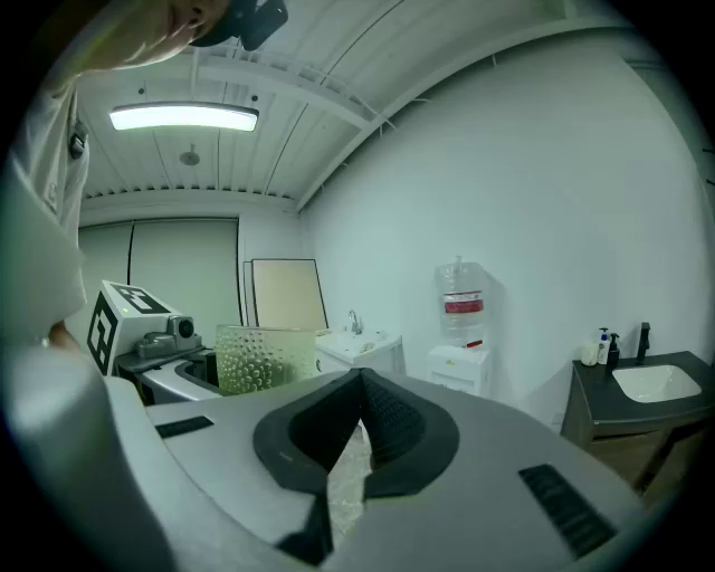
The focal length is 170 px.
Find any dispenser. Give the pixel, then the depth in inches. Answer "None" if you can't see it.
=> [461, 363], 27.0 inches
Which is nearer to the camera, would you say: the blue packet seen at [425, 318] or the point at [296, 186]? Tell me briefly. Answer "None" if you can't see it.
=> None
